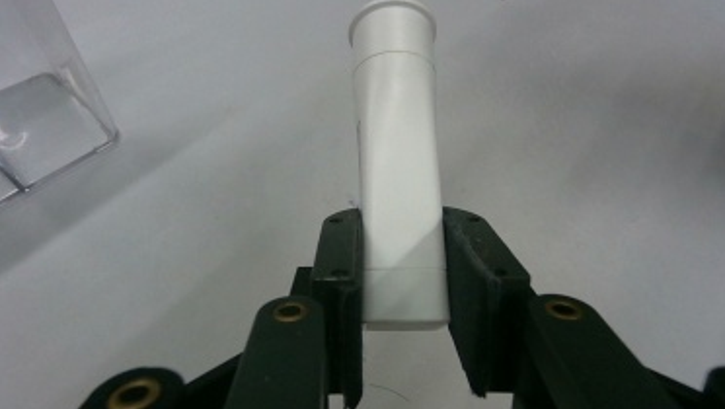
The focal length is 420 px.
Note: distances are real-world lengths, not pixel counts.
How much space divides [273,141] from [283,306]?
14.3 centimetres

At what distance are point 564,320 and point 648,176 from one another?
201 mm

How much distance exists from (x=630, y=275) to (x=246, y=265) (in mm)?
167

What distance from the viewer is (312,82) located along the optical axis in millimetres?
226

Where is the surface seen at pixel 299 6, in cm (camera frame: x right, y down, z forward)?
(-3.9, -12.1, 26.0)

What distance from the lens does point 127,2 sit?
241mm

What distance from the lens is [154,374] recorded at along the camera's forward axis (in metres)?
0.061

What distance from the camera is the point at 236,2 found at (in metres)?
0.254

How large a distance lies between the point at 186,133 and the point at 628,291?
0.211m

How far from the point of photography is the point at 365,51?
101 millimetres

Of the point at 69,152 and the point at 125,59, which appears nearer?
the point at 69,152

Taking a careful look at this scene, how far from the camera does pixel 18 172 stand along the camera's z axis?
161mm

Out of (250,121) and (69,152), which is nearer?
(69,152)

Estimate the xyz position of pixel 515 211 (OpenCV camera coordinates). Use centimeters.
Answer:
(7.2, 0.3, 19.8)

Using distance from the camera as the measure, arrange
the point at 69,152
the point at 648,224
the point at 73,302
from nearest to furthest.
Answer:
1. the point at 73,302
2. the point at 69,152
3. the point at 648,224

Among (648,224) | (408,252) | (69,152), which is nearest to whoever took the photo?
(408,252)

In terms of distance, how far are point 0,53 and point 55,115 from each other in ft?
0.101

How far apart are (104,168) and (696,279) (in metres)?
0.268

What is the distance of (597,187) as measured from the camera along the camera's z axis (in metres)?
0.213

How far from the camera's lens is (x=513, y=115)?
0.233 metres

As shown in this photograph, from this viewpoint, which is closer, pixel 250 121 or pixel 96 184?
pixel 96 184

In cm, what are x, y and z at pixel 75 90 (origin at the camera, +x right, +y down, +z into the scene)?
(-10.7, -4.2, 15.8)

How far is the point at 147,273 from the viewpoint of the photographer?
0.519ft
